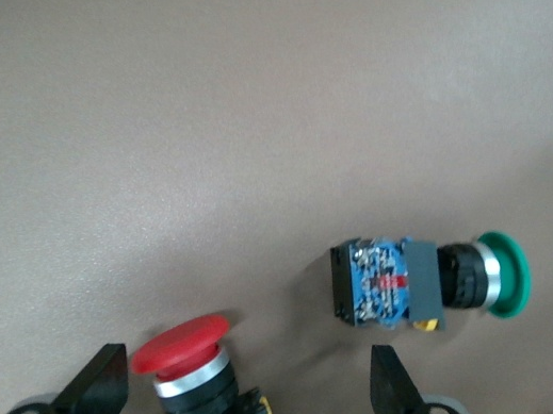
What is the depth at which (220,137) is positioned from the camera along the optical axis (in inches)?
7.64

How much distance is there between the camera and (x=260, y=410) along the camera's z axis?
157mm

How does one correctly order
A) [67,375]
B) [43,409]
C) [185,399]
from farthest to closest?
[67,375]
[185,399]
[43,409]

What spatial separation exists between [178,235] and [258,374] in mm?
70

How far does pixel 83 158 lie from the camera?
0.599 ft

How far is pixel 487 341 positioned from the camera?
0.20m

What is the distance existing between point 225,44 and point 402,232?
0.13 metres

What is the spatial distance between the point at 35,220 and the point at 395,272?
15.5 cm

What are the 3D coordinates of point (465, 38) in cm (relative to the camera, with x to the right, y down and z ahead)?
(10.4, -9.3, 22.5)

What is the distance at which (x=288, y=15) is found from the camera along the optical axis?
8.23 inches

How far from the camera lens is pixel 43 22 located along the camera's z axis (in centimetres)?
18.8

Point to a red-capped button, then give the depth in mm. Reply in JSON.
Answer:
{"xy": [186, 347], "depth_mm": 152}

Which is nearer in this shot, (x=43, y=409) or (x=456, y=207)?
(x=43, y=409)

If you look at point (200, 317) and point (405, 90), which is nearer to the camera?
point (200, 317)

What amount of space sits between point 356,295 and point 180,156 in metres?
0.10

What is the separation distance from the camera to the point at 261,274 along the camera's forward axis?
0.619ft

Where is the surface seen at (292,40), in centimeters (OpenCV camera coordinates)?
(0.8, -8.4, 20.7)

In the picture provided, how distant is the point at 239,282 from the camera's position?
186 millimetres
